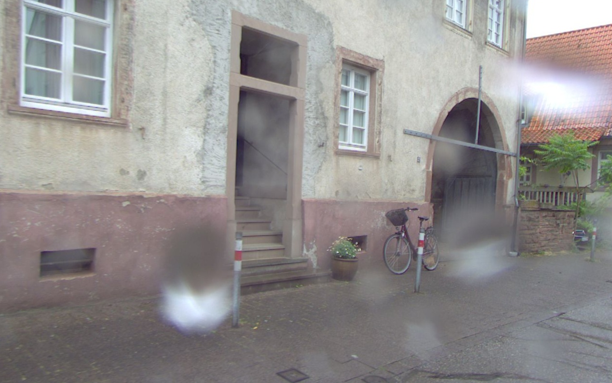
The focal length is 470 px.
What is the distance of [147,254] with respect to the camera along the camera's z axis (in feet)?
18.2

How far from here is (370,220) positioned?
880 centimetres

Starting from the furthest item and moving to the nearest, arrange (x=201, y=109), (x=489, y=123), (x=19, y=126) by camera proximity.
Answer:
(x=489, y=123) → (x=201, y=109) → (x=19, y=126)

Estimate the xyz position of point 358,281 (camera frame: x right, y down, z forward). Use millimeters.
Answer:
(836, 1409, 7821)

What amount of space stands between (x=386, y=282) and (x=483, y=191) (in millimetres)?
7026

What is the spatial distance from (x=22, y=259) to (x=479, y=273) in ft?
24.3

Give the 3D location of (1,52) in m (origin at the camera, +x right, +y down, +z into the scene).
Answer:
(-2.99, -1.31, 4.47)

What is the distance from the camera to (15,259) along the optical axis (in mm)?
4557

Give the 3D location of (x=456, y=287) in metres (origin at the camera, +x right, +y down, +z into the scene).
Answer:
(2.32, 1.42, 7.54)

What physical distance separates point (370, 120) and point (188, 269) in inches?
186

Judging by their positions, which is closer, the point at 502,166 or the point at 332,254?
the point at 332,254

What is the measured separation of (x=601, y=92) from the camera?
2227 centimetres

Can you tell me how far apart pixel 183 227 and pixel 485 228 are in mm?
9878

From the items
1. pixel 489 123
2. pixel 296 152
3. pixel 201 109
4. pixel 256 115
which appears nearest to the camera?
pixel 201 109

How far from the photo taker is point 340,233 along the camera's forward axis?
26.7ft

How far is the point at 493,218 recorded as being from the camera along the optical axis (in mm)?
13098

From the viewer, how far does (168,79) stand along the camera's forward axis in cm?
580

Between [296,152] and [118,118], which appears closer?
[118,118]

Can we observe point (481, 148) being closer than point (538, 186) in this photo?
Yes

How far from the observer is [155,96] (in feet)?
18.8

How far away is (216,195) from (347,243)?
245cm

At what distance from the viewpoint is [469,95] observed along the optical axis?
470 inches

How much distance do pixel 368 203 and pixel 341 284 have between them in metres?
2.03
